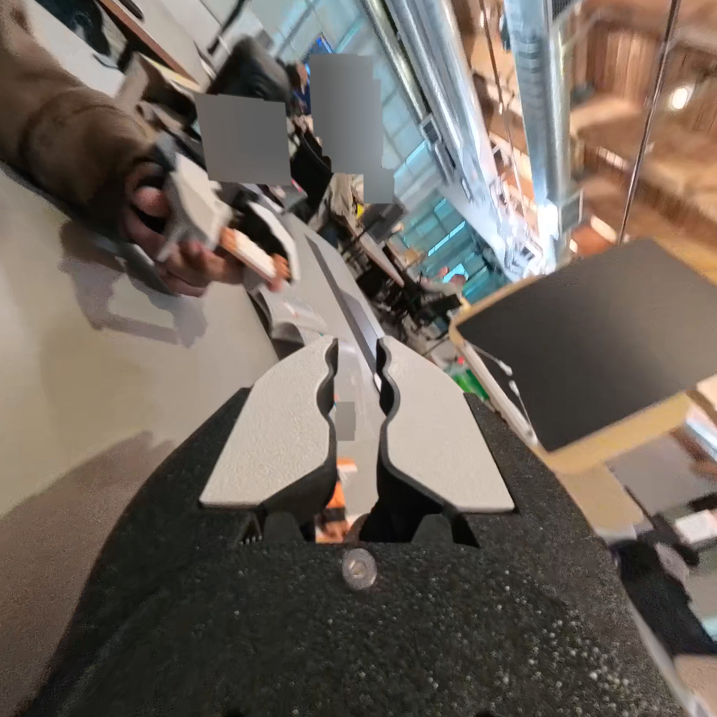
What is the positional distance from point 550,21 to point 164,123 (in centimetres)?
298.4

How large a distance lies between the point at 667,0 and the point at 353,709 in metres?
3.576

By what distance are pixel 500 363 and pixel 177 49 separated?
204.3cm

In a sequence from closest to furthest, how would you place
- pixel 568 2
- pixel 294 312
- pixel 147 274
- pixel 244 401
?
1. pixel 244 401
2. pixel 147 274
3. pixel 294 312
4. pixel 568 2

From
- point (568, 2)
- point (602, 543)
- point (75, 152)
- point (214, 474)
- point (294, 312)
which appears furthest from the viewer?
point (568, 2)

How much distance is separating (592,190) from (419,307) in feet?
9.382

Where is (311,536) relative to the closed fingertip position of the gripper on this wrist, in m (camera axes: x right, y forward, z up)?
(-0.034, 0.074, -0.137)

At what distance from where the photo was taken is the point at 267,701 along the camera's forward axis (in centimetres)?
3.8

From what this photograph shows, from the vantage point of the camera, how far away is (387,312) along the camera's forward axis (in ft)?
15.566

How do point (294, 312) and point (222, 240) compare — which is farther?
point (294, 312)

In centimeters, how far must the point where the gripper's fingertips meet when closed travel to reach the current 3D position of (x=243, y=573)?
10.6

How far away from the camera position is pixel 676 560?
2.372 metres

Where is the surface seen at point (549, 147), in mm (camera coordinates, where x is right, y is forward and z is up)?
(1974, 3114, 2182)

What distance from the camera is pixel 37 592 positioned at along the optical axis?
12.8 cm

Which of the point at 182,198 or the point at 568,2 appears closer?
the point at 182,198

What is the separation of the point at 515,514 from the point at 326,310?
547 millimetres

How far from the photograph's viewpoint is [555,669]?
4.1cm

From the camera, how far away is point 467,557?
5.2cm

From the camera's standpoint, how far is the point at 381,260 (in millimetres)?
2684

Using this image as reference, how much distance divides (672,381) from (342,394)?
510 mm

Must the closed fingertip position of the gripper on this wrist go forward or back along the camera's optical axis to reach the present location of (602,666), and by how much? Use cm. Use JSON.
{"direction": "back", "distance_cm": 10.3}

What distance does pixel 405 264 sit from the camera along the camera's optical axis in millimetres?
4897

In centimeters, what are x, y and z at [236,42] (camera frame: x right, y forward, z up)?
(-8.5, 20.9, 22.0)

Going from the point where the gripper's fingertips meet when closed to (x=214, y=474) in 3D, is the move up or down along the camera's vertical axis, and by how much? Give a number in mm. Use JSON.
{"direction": "down", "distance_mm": 35}

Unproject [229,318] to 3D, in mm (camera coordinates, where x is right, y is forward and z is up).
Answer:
(-147, 342, 46)

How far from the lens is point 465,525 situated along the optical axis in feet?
0.202

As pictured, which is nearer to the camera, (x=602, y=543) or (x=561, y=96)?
(x=602, y=543)
